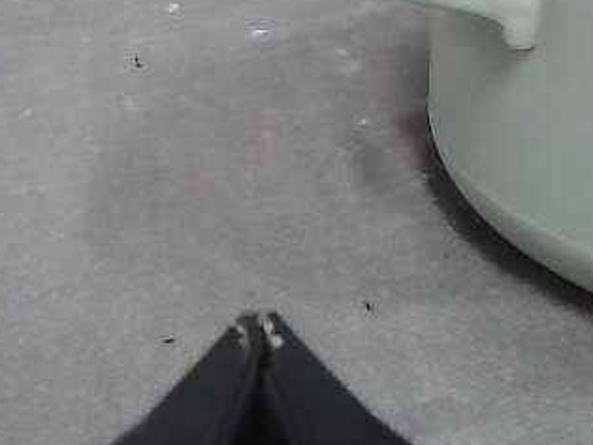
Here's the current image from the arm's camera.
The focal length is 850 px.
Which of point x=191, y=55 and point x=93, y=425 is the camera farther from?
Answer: Point x=191, y=55.
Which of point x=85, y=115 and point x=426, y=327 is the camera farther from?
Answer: Point x=85, y=115.
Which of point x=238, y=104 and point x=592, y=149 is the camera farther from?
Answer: Point x=238, y=104.
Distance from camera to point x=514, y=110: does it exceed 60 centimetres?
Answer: No.
